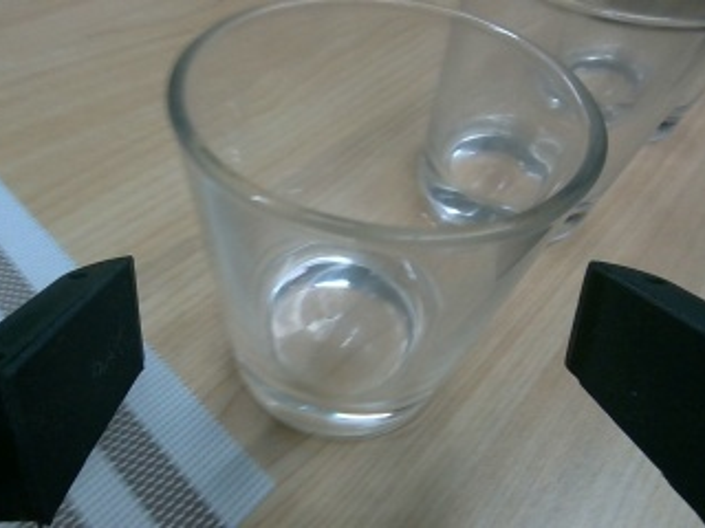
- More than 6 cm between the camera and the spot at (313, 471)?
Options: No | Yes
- Yes
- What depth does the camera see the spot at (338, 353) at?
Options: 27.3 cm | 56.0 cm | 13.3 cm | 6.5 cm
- 13.3 cm
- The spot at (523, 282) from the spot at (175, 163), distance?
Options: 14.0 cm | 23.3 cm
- 14.0 cm
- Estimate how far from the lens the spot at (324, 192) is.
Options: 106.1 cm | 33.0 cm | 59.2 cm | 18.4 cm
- 18.4 cm
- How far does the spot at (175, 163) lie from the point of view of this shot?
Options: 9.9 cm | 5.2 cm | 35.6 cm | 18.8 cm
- 18.8 cm
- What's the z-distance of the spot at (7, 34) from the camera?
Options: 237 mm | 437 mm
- 237 mm
